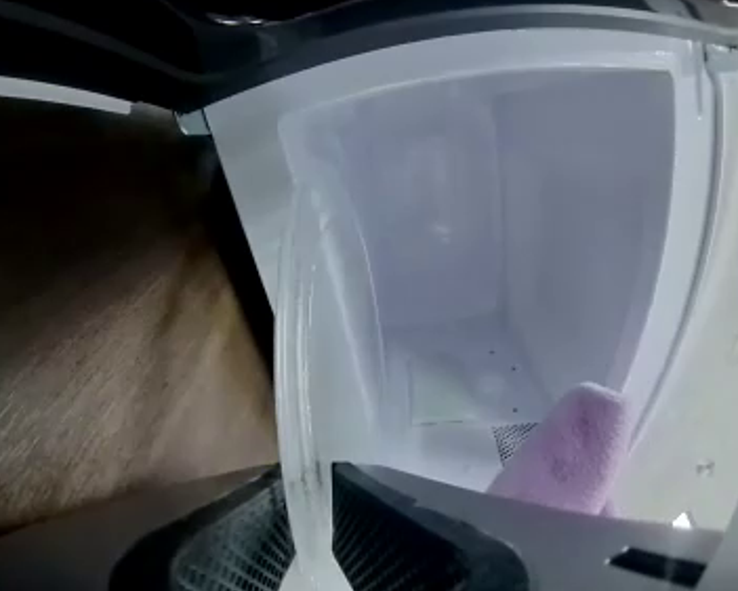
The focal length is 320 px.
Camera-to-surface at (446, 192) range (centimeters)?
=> About 38.3 cm.
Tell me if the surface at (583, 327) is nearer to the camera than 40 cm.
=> Yep.
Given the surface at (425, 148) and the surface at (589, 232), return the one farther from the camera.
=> The surface at (425, 148).
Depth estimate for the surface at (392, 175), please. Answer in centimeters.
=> About 38.2 cm.
